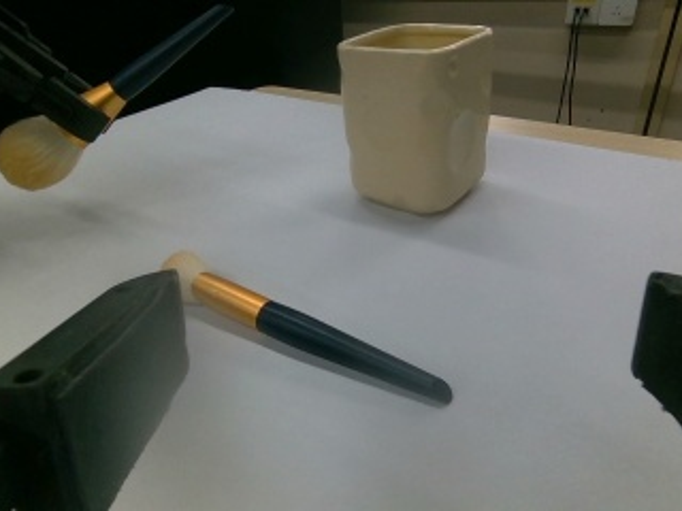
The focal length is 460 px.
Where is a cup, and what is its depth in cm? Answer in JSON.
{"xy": [414, 64], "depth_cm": 25.8}
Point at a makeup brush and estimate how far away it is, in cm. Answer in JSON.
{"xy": [299, 331], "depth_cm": 21.9}
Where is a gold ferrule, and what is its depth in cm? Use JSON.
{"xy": [229, 299], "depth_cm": 23.7}
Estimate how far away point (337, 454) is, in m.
0.178
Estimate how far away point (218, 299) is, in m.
0.239
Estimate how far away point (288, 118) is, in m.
0.529
